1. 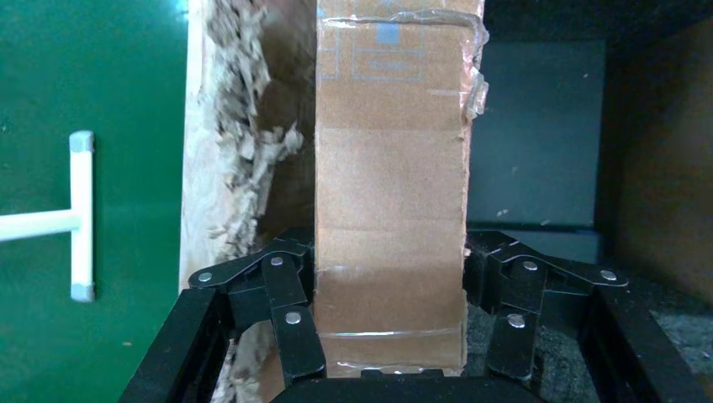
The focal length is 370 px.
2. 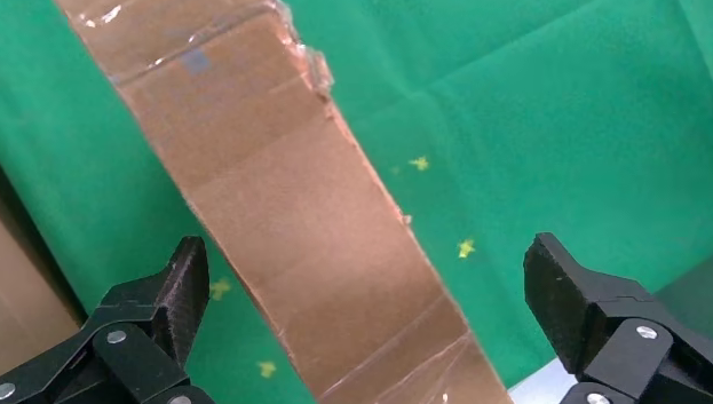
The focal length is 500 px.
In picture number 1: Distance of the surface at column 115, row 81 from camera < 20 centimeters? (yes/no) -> no
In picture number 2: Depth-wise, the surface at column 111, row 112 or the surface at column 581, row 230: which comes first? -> the surface at column 111, row 112
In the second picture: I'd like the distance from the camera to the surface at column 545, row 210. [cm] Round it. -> 43 centimeters
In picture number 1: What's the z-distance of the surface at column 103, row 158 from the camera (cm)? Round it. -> 38 centimeters
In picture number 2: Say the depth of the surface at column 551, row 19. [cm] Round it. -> 42 centimeters
